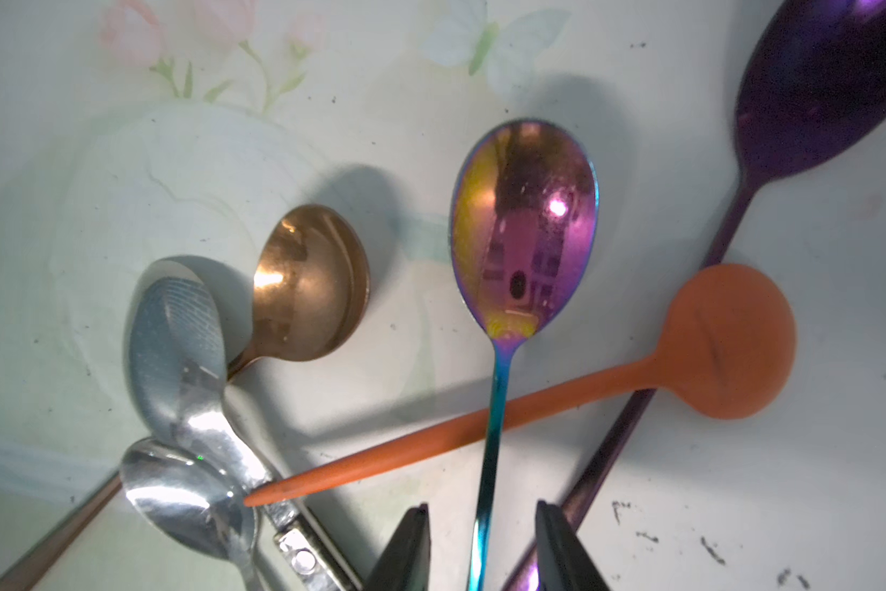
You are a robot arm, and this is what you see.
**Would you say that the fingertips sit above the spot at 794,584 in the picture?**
Yes.

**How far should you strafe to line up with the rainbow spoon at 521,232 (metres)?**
Close to 0.013 metres right.

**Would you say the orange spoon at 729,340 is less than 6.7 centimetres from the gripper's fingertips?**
no

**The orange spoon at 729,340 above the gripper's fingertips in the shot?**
Yes.

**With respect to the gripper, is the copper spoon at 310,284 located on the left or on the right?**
Confirmed: left.

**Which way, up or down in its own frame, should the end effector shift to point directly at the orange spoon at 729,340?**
In the gripper frame, pointing straight at the orange spoon at 729,340 requires the gripper to move up.

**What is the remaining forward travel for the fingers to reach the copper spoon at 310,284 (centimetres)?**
3.9 centimetres more.

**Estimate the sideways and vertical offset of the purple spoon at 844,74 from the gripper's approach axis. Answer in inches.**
The alignment correction needed for the purple spoon at 844,74 in the end effector's frame is 3.8 inches right and 3.8 inches up.

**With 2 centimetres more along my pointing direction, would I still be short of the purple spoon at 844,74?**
yes

